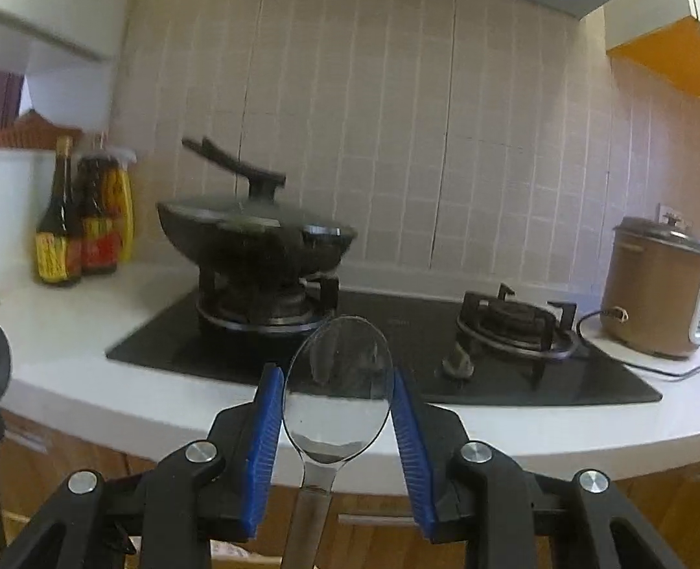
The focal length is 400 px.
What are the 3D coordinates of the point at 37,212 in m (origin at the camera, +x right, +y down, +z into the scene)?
(-0.612, -0.140, 0.596)

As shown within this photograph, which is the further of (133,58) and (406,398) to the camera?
(133,58)

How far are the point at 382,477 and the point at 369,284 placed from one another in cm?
58.0

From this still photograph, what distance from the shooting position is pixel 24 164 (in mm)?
531

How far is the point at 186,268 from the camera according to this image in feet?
2.772

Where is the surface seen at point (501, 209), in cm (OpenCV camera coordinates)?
(34.8, -17.1, 85.9)

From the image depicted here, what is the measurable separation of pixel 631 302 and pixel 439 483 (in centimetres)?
76.8

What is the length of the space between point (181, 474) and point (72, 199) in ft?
2.441

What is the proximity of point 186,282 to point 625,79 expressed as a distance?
1.187 m

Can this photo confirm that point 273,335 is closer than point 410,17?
Yes

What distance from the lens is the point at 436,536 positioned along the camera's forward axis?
0.064 metres

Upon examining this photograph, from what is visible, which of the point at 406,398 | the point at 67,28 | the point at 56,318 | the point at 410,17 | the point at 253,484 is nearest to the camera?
the point at 253,484

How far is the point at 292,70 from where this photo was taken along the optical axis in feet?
2.571

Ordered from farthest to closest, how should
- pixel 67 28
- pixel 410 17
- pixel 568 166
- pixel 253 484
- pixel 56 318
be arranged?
pixel 568 166, pixel 410 17, pixel 67 28, pixel 56 318, pixel 253 484

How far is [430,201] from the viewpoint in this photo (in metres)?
0.855

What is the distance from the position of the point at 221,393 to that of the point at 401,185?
0.622 metres

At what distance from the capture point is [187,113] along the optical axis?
0.801 metres

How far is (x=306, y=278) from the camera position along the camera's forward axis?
24.10 inches

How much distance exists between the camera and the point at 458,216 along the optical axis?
33.97 inches

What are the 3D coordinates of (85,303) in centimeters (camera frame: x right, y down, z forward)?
(-42.7, 3.2, 54.5)

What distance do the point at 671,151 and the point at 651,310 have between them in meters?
0.593

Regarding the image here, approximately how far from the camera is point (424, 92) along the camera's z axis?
797 mm

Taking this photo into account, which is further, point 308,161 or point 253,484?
point 308,161
